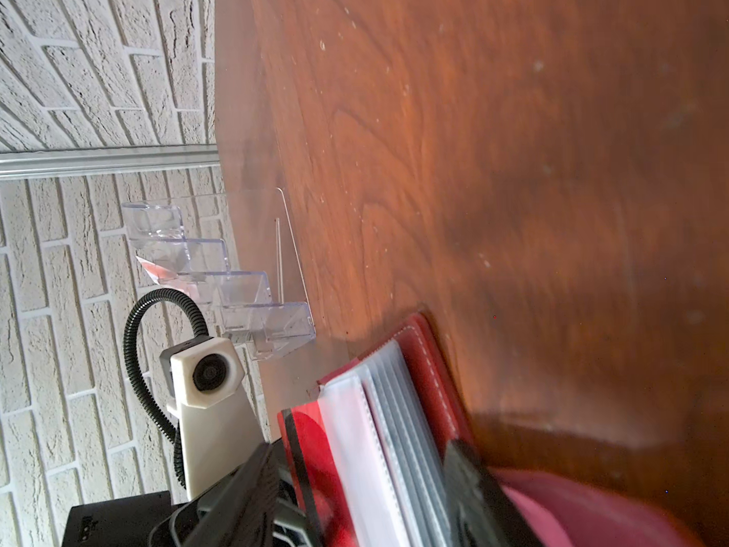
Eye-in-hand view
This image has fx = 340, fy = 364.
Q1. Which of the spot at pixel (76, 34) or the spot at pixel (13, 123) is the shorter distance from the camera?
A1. spot at pixel (76, 34)

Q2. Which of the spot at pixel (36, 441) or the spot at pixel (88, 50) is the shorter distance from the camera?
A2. spot at pixel (88, 50)

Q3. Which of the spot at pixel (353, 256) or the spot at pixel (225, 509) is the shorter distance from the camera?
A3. spot at pixel (225, 509)

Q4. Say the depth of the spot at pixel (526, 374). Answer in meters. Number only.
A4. 0.075

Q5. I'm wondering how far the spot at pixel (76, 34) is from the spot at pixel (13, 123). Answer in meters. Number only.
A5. 0.266

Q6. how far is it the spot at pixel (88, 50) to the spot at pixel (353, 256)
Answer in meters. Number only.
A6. 0.531

